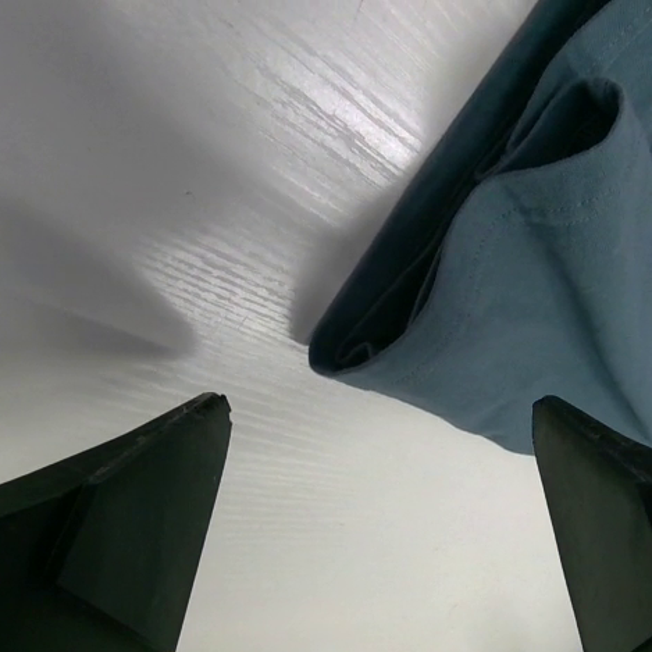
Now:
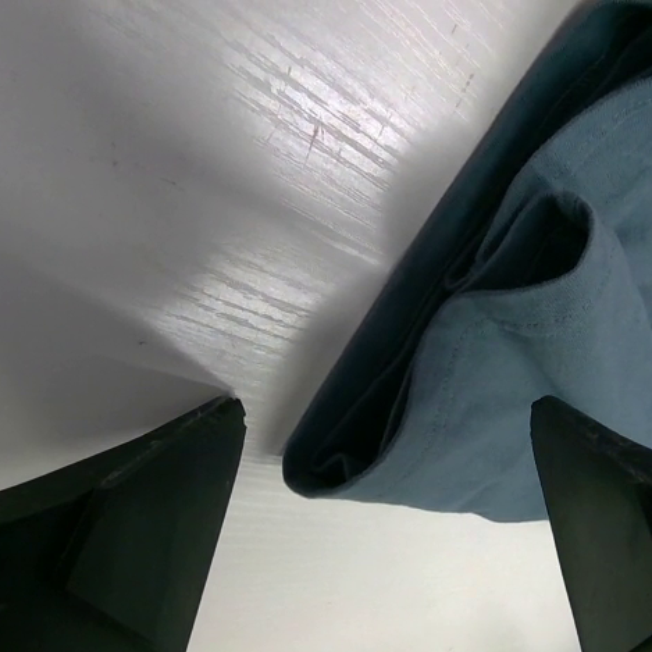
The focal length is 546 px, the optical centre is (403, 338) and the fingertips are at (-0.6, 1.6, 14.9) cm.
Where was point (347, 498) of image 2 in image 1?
[370, 384]
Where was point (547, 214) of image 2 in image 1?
[577, 103]
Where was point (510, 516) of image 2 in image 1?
[524, 446]
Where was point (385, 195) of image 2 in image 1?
[425, 78]
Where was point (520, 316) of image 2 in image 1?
[548, 198]
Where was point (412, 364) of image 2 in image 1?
[440, 250]
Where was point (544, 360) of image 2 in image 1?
[567, 257]
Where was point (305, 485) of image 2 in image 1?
[330, 368]
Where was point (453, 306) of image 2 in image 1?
[483, 192]
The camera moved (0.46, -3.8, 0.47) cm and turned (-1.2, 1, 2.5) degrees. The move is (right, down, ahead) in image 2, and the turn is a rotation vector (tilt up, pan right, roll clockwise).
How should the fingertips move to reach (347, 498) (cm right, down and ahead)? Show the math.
Same point in image 1: (370, 384)
Lens distortion: small
With the camera's turn undone = (370, 384) rotated by (1.2, -1, -2.5) degrees = (362, 374)
Parallax in y = 374 - 498 = -124 px
Pixels from centre = 374 - 338 = 36 px
Depth = (focal length * move down - pixels from centre * move ahead) / parallax = (546 * (-3.8) - 36 * 0.47) / (-124) = (-2074.8 - 16.92) / (-124) = -2091.72 / (-124) = 16.9 cm
Right of the camera = (x - centre x) * depth / focal length = (347 - 403) * 16.9 / 546 = -1.7 cm
Down from the camera = (y - centre y) * depth / focal length = (498 - 338) * 16.9 / 546 = 5.0 cm
Offset = (right, down, depth) - fingertips = (-1.7, 5.0, 16.9) - (-0.6, 1.6, 14.9) = (-1.1, 3.4, 2.0) cm
Between the fingers? no
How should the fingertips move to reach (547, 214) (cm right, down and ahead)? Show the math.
Same point in image 1: (577, 103)
Lens distortion: small
With the camera's turn undone = (577, 103) rotated by (1.2, -1, -2.5) degrees = (557, 83)
Parallax in y = 83 - 214 = -131 px
Pixels from centre = 83 - 338 = -255 px
Depth = (focal length * move down - pixels from centre * move ahead) / parallax = (546 * (-3.8) - (-255) * 0.47) / (-131) = (-2074.8 - (-119.85)) / (-131) = -1954.95 / (-131) = 14.9 cm
Right of the camera = (x - centre x) * depth / focal length = (547 - 403) * 14.9 / 546 = 3.9 cm
Down from the camera = (y - centre y) * depth / focal length = (214 - 338) * 14.9 / 546 = -3.4 cm
Offset = (right, down, depth) - fingertips = (3.9, -3.4, 14.9) - (-0.6, 1.6, 14.9) = (4.5, -5.0, 0.0) cm
Between the fingers? no
